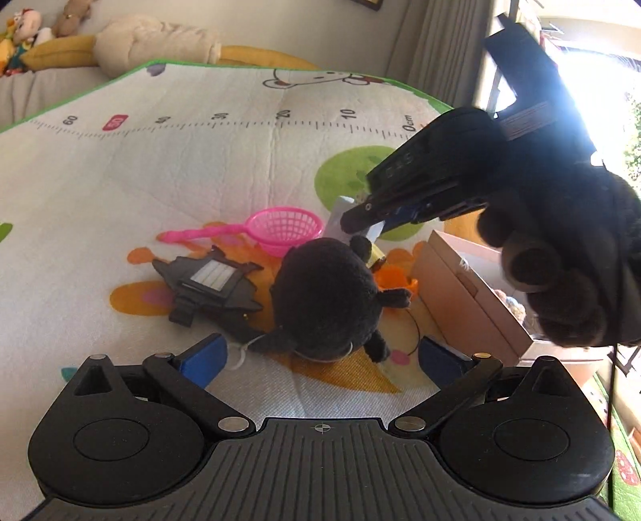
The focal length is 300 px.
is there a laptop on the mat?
No, no laptop there.

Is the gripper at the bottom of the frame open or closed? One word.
Open

The point at (395, 279) to the surface at (291, 39), how far in m?
approximately 1.095m

Camera distance of the open cardboard box at (472, 296) in m?
approximately 0.243m

Tell me how far into the scene the black plush toy at (327, 296) sits, measured from the camera. (Unit: m)
approximately 0.174m

dist the black plush toy at (327, 296) to the open cardboard box at (472, 296) in m?
approximately 0.150m

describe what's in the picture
A black gripper faces a black plush toy, a pink net scoop and an open box on a light printed mat, with a second black gripper device held by a gloved hand at the right.

